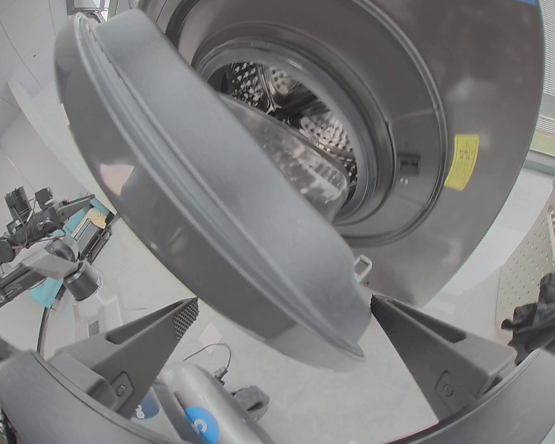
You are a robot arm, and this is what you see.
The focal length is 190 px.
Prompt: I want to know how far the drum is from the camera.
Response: I'd estimate 48.9 cm.

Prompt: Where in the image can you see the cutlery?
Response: The camera can't see the cutlery from here.

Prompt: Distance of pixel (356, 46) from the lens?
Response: That's 8.6 cm.

